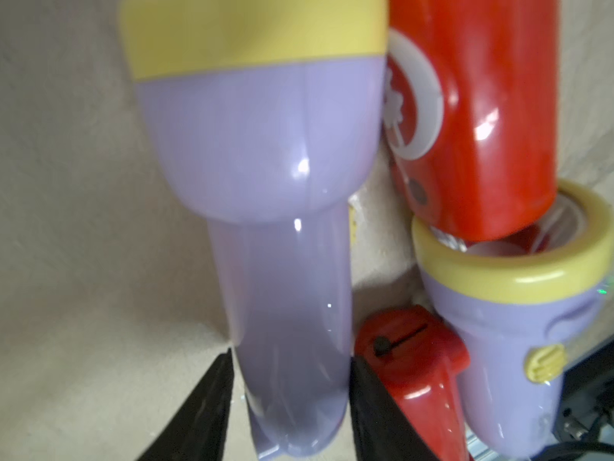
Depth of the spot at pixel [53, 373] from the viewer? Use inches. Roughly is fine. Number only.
3
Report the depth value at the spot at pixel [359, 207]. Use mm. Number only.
89
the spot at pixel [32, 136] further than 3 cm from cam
yep
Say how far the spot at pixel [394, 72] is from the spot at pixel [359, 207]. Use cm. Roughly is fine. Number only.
4
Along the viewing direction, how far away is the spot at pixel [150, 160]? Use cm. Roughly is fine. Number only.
7
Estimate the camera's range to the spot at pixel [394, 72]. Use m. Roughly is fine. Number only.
0.06
